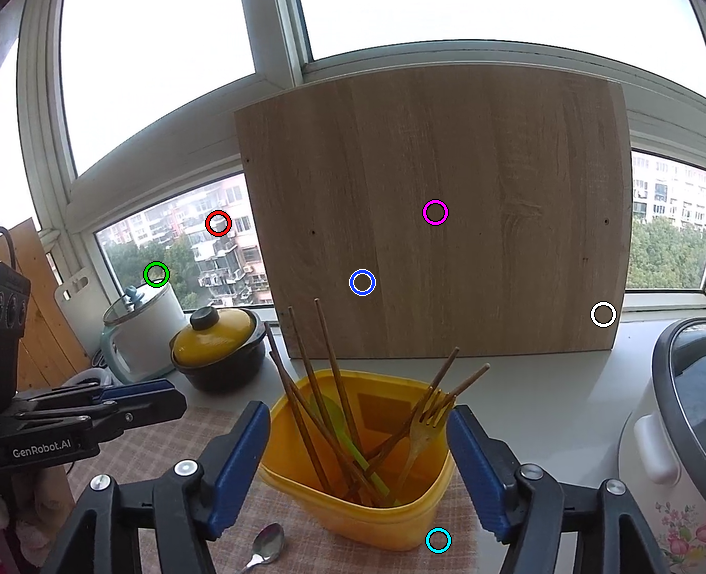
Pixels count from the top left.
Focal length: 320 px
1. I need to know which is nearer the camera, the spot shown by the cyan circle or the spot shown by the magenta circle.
The spot shown by the cyan circle.
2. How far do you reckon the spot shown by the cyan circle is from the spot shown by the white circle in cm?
39.1 centimetres.
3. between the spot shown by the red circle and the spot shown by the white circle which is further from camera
The spot shown by the red circle.
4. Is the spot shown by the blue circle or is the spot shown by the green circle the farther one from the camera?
The spot shown by the green circle.
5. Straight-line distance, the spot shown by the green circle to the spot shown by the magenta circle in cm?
66.8 centimetres.
